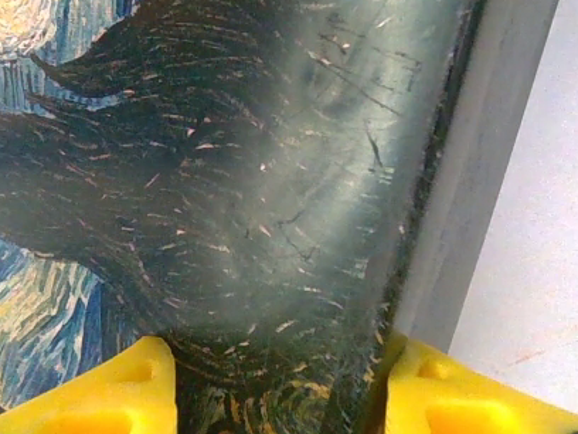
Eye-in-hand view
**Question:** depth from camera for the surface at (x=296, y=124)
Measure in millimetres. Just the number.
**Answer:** 76

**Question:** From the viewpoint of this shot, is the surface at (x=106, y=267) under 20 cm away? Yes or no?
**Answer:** Yes.

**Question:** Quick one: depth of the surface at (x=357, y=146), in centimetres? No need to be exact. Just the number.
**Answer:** 7

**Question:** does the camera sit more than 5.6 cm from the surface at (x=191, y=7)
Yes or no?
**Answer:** Yes.

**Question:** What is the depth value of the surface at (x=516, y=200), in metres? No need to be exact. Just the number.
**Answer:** 0.14

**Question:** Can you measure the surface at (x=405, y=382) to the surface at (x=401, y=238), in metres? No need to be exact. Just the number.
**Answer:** 0.02

